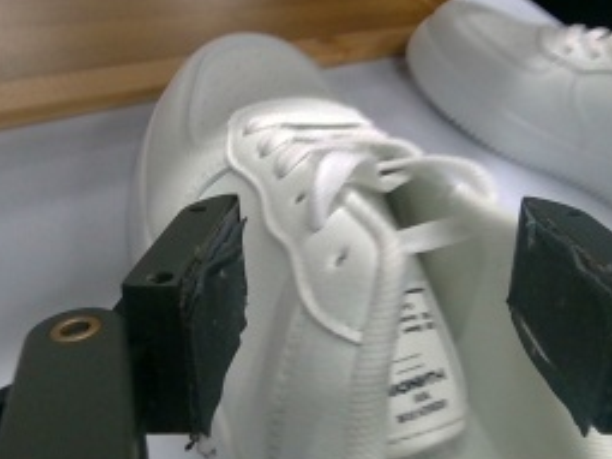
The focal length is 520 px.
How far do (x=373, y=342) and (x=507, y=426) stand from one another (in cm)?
7.7

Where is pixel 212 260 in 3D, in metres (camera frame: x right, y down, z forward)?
(-0.015, 0.005, 0.089)

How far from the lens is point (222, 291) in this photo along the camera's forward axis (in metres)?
0.09

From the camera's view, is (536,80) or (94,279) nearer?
(94,279)

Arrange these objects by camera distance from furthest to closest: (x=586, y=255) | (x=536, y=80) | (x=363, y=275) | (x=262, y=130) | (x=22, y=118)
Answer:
(x=536, y=80) > (x=22, y=118) > (x=262, y=130) > (x=363, y=275) > (x=586, y=255)

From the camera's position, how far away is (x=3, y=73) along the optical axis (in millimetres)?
259

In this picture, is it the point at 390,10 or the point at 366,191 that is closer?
the point at 366,191

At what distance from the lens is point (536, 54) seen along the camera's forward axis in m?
0.30

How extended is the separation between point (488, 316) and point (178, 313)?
106 millimetres

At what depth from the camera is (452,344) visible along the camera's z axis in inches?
6.34

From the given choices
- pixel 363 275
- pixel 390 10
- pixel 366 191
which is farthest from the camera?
pixel 390 10

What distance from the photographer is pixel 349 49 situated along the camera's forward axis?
1.160ft

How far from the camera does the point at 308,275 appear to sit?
0.12m

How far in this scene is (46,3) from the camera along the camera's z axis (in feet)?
1.00

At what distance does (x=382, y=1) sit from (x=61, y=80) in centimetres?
27.5

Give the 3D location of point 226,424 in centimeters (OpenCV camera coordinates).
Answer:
(-2.1, 5.3, 14.2)

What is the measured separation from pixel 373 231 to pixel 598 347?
0.160 ft

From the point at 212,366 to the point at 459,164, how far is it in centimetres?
9.1

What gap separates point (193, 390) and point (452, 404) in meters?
0.09

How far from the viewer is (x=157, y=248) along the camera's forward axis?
0.289ft

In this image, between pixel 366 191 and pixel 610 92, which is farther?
pixel 610 92

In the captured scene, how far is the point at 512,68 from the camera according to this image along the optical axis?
12.04 inches

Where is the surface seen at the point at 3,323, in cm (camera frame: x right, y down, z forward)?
(-10.3, 3.2, 18.5)
